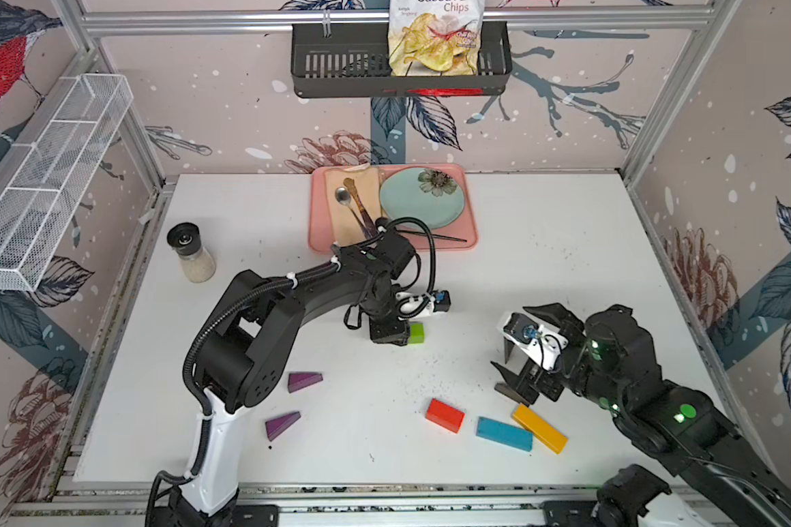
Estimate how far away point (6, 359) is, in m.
0.777
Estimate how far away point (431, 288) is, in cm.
85.1
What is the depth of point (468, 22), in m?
0.865
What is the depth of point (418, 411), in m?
0.865
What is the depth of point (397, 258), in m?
0.814
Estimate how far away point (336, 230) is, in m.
1.107
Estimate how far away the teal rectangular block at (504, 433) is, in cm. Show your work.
Endpoints: (475, 424), (532, 442)
Physical span ~ 9.5 cm
Apparent span = sqrt((532 - 475)**2 + (442 - 424)**2) = 60 px
Focal length ~ 500 px
Depth = focal length * physical span / apparent span = 500 * 9.5 / 60 = 79.2 cm
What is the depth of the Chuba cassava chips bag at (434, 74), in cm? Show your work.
Endpoints: (391, 74), (477, 74)
Physical span ~ 15.7 cm
Apparent span = 477 - 391 = 86 px
Depth = focal length * physical span / apparent span = 500 * 15.7 / 86 = 91.3 cm
